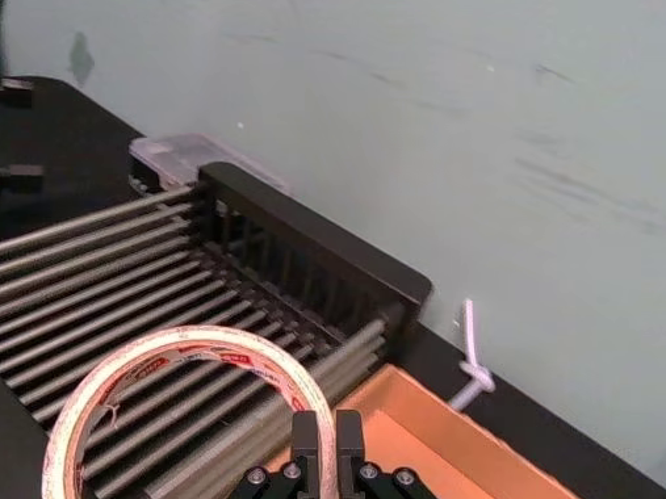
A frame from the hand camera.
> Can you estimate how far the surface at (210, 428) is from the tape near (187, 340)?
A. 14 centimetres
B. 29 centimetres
A.
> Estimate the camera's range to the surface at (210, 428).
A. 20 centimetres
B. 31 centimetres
B.
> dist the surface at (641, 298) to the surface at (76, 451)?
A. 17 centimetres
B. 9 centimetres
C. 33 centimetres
C.
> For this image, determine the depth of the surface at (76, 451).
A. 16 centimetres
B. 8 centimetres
A.
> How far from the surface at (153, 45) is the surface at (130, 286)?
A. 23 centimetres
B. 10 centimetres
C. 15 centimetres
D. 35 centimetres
D.
